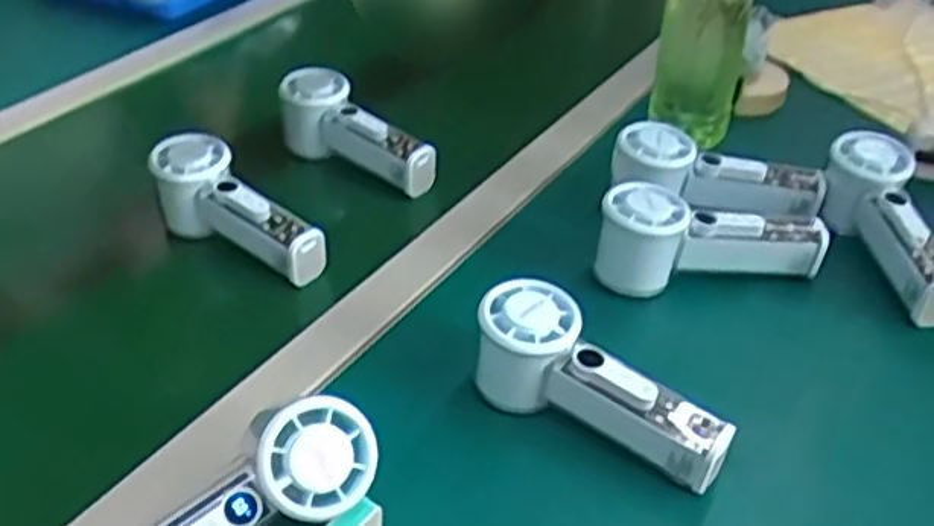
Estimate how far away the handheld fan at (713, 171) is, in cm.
67.8
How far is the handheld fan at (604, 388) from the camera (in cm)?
51.4
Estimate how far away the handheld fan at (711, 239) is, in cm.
62.3
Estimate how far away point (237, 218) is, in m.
0.624
